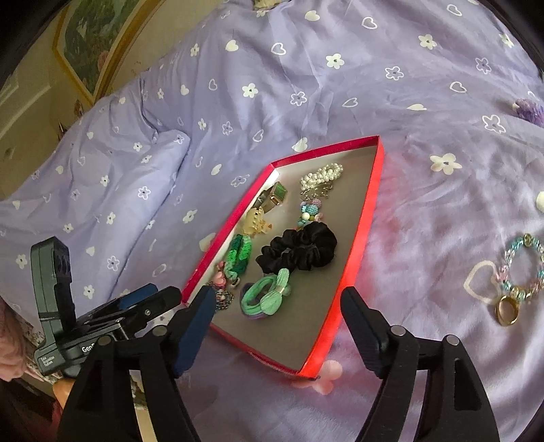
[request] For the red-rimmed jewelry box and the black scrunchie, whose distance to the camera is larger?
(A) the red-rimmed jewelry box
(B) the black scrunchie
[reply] (B) the black scrunchie
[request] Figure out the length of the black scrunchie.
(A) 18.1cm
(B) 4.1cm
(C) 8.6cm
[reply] (C) 8.6cm
